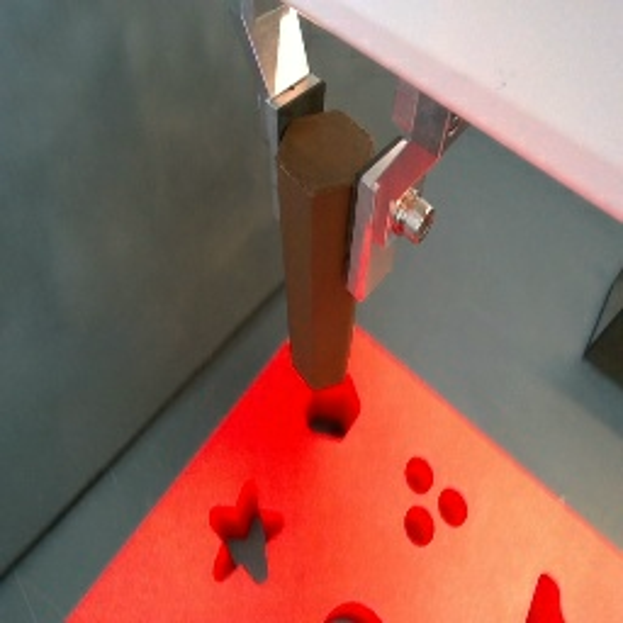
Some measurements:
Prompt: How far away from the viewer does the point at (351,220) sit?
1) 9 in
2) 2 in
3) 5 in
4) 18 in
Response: 3

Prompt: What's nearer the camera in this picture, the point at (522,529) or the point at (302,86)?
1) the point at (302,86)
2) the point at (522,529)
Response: 1

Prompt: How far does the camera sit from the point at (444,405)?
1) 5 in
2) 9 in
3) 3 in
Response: 2

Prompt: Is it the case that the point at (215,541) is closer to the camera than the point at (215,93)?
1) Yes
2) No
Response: 1

